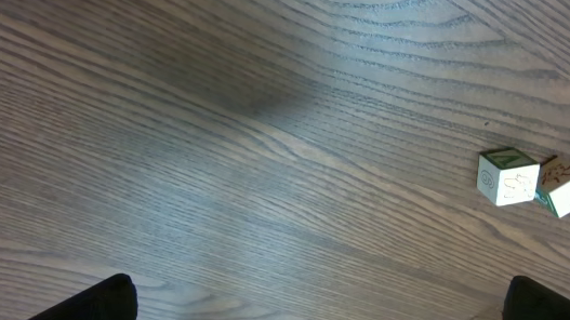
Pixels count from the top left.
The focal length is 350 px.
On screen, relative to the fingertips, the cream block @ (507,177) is higher.
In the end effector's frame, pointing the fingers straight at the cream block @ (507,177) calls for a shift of 13.7 centimeters to the right and 4.1 centimeters down.
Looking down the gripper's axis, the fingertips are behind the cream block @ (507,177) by 15.0 centimeters.
